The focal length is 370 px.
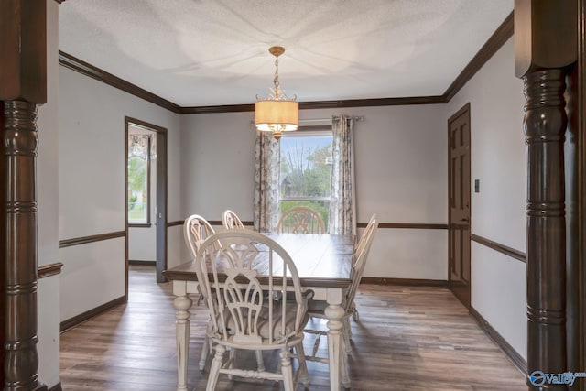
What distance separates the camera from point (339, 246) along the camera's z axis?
9.86 feet

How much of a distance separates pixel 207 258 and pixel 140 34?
1.82 m

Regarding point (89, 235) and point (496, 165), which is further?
point (89, 235)

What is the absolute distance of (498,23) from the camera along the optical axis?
2.68m

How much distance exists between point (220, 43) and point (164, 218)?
285 centimetres

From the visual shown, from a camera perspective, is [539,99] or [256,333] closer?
[539,99]

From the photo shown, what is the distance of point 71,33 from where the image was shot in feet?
9.40

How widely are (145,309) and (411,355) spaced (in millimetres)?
2698

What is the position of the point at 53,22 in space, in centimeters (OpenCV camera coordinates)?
(-140, -101, 215)

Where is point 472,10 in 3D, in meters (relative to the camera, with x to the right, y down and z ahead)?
(1.21, -1.25, 2.49)

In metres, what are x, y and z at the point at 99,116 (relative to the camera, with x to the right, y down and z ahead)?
(-2.01, -0.82, 3.82)

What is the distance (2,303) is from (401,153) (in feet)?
14.8

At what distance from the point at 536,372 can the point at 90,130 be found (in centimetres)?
396

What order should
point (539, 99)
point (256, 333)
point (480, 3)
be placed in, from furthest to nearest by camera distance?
point (480, 3)
point (256, 333)
point (539, 99)

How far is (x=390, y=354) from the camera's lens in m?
2.82

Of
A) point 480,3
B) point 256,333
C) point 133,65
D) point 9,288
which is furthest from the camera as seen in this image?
point 133,65

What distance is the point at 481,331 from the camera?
3.30 m

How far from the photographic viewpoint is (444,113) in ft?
15.8

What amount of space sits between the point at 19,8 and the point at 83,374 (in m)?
2.33

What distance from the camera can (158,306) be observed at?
402cm

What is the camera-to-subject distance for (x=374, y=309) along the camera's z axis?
12.7 feet

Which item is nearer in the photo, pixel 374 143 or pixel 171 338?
pixel 171 338

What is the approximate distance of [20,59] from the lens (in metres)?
1.26
